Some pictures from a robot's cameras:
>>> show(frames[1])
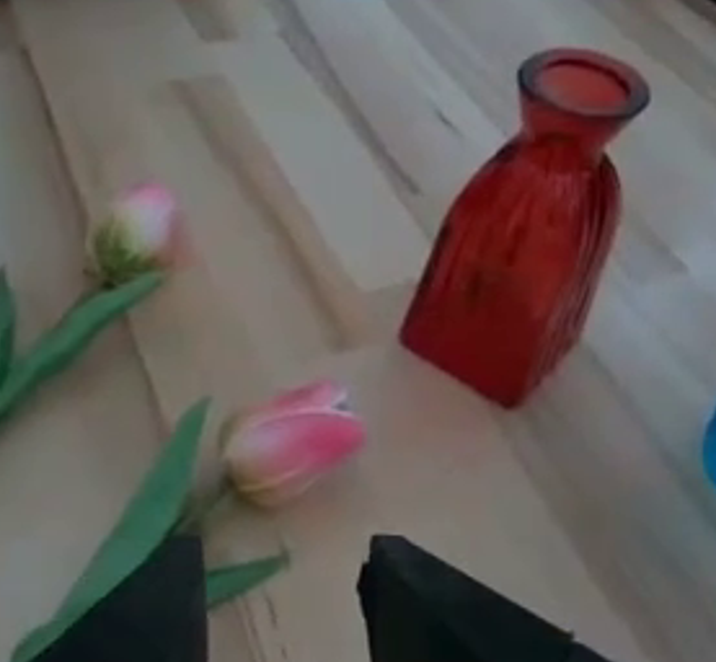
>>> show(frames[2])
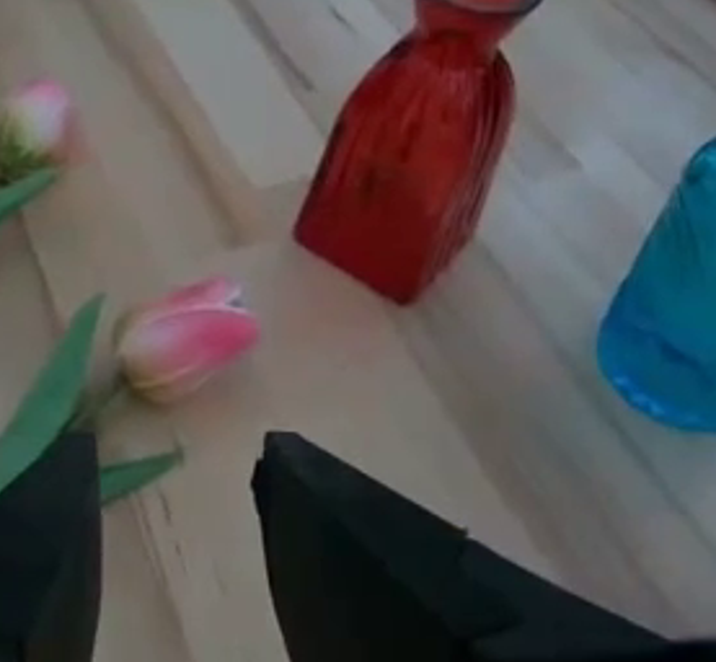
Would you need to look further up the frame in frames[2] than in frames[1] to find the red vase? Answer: Yes
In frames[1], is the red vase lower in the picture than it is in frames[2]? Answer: Yes
